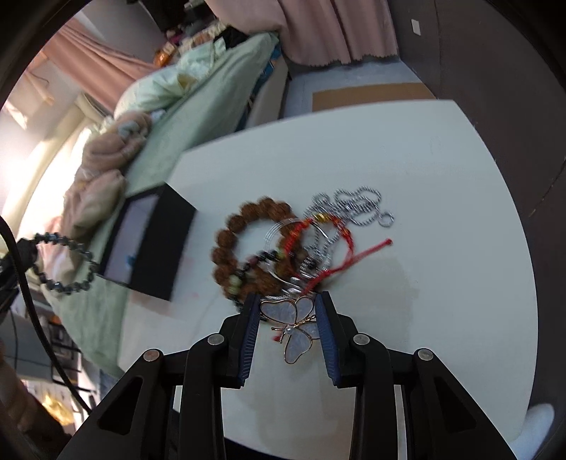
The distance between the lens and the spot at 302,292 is 15.1 cm.
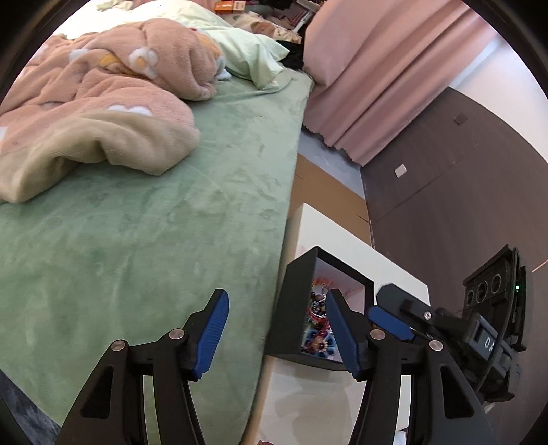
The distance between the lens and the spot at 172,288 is 18.3 cm.
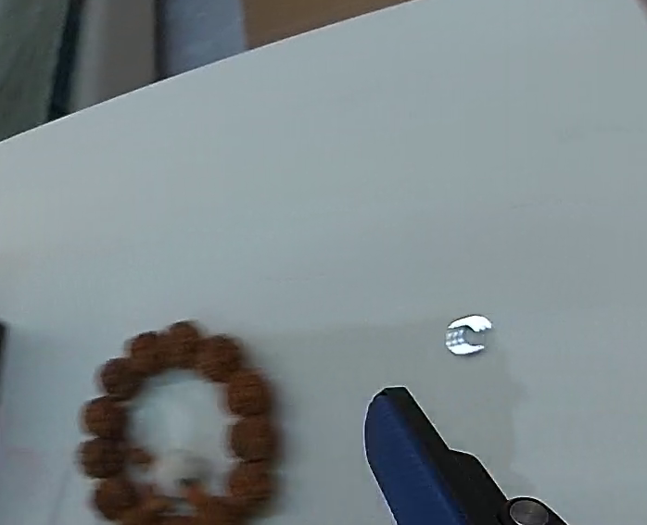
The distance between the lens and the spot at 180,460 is 21.0 cm.
